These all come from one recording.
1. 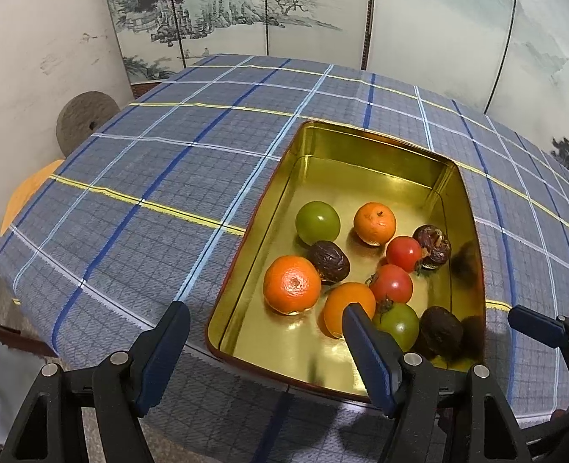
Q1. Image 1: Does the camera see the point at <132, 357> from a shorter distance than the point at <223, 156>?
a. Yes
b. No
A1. a

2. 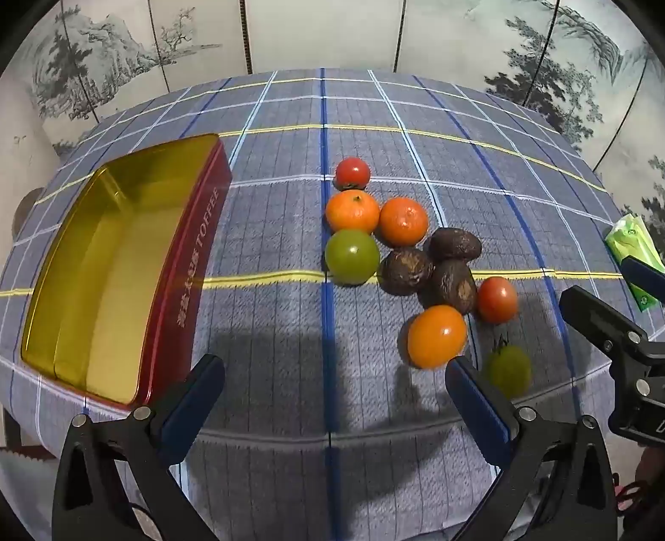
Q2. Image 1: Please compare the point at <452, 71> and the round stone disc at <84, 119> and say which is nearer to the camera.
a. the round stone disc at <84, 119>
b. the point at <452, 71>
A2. b

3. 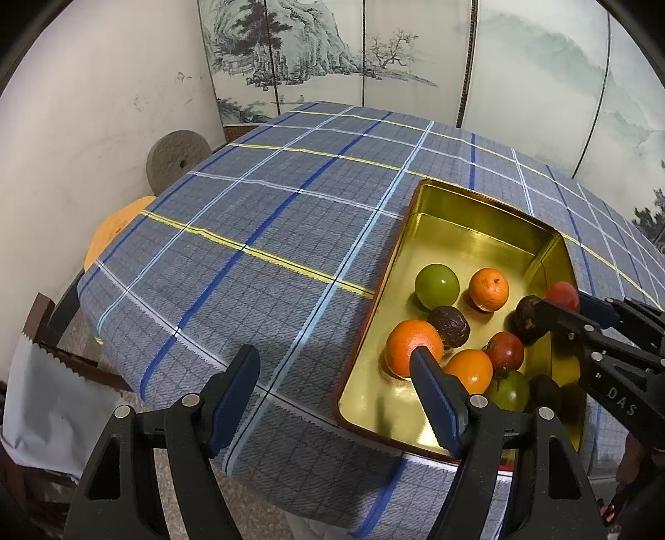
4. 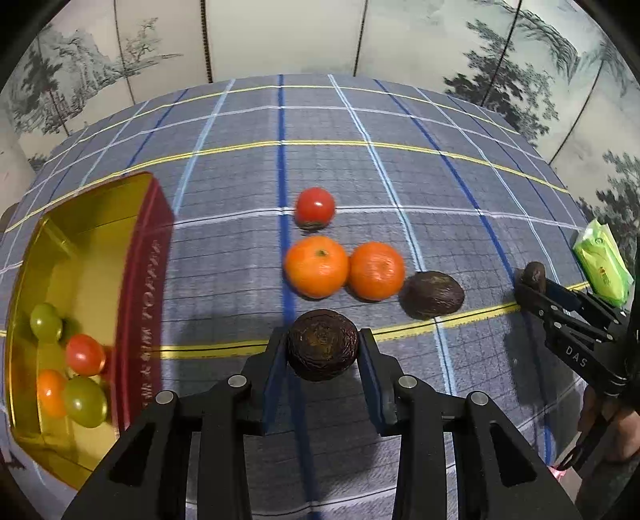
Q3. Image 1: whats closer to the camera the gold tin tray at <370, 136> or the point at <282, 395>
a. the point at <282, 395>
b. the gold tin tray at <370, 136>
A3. a

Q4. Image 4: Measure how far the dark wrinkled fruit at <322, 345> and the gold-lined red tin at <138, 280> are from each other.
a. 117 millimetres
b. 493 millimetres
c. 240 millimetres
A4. a

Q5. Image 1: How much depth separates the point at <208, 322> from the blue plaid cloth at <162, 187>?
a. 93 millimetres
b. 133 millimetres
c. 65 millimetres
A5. b

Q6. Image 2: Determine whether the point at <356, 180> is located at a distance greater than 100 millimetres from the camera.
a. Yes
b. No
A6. a

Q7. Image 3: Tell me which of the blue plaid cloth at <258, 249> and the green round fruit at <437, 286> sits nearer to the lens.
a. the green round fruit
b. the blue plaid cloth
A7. a

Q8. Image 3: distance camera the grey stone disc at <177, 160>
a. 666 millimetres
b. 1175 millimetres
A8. b

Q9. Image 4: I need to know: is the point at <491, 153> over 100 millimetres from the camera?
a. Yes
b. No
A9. a

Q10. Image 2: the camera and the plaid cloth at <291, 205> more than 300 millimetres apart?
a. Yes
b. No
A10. b

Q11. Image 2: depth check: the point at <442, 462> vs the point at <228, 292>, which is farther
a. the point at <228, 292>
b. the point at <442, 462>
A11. a

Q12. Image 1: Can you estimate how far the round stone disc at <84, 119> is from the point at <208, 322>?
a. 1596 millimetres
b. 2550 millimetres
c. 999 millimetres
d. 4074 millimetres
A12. a

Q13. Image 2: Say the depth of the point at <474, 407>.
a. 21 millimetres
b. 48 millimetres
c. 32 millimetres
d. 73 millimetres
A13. d

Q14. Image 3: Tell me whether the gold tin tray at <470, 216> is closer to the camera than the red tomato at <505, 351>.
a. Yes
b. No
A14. b

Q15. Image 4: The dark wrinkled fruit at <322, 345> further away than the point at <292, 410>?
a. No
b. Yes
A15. a

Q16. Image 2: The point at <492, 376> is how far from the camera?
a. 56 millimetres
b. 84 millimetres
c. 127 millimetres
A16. c

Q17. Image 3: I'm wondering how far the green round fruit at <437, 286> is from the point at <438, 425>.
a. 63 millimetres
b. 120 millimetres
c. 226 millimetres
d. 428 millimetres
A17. b

